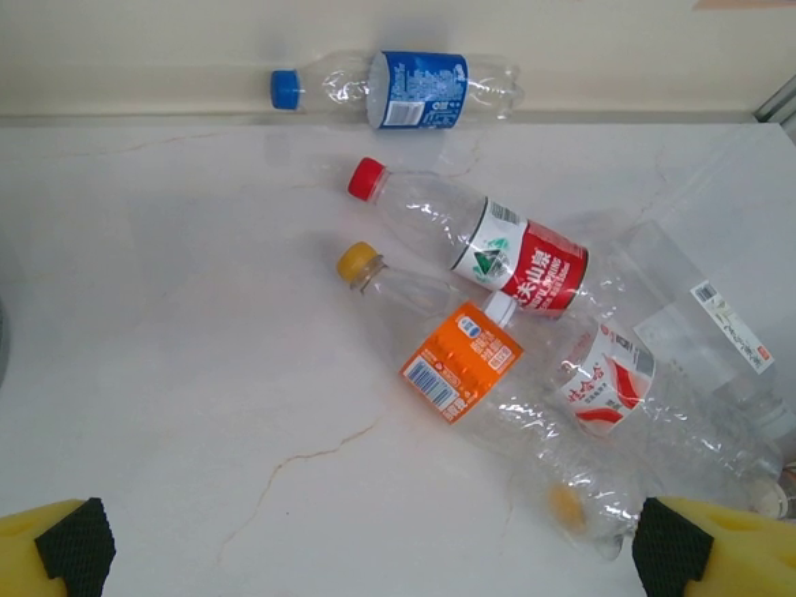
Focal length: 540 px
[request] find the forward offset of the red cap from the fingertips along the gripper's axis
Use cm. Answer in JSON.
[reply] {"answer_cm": 35.3}
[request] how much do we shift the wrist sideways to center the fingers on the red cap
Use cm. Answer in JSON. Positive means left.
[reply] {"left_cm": 0.3}
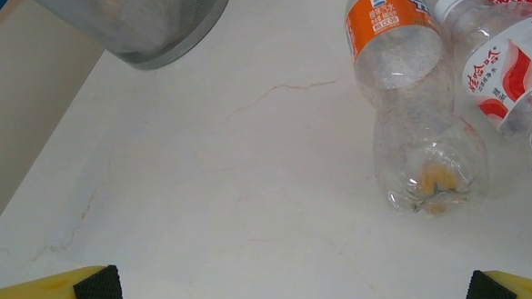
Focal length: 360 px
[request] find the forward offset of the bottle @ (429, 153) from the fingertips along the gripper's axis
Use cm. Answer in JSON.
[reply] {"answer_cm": 12.8}
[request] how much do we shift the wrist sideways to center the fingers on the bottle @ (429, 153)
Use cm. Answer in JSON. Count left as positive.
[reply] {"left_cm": -8.3}
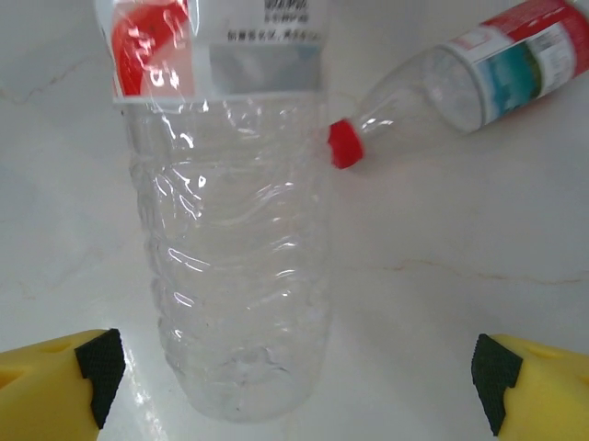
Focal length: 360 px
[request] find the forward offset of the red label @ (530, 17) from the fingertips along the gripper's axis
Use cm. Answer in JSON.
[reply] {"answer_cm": 21.0}
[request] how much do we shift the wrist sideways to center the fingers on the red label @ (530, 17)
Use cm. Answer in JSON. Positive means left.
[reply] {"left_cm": -15.7}
